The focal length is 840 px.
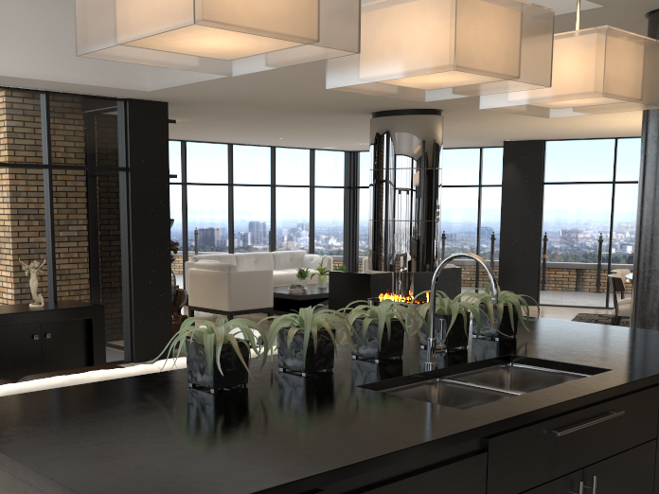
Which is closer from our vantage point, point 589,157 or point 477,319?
point 477,319

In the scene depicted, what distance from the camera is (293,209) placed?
15.8 metres

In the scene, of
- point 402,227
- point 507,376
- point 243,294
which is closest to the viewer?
point 507,376

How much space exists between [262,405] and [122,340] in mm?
6637

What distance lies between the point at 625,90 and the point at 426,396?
1424mm

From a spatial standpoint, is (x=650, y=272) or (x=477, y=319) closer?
(x=477, y=319)

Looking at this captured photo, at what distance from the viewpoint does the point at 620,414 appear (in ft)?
8.82

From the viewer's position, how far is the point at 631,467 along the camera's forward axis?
9.25ft

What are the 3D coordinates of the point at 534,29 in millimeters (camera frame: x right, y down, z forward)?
(669, -707, 2872)

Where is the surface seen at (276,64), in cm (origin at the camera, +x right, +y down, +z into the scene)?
(-16, -53, 252)

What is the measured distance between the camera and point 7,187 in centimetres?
777

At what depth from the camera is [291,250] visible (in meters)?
15.7

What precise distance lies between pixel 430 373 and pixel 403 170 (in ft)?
22.7

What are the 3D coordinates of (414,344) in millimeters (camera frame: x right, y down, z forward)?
(356, 409, 3517)

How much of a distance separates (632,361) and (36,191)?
6.30 metres

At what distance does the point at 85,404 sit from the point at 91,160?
21.0ft

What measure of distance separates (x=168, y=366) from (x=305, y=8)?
2.74 meters

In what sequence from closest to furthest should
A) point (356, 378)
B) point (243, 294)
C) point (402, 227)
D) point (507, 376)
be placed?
point (356, 378) < point (507, 376) < point (402, 227) < point (243, 294)

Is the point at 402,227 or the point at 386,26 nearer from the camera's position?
the point at 386,26

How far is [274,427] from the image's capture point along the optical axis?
7.03ft

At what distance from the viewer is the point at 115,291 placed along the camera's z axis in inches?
339

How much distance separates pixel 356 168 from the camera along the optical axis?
54.9 feet

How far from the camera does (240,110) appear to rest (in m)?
9.70
